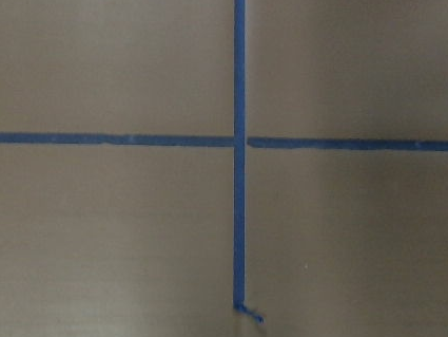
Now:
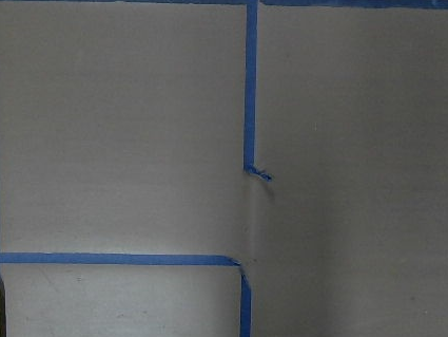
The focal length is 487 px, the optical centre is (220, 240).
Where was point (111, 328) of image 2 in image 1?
out of view
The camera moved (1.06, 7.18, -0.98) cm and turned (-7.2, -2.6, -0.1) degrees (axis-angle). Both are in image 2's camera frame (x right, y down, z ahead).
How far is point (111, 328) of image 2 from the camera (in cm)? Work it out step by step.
Same point in image 1: out of view, so can't triangulate
Estimated depth ≈ 46.7 cm
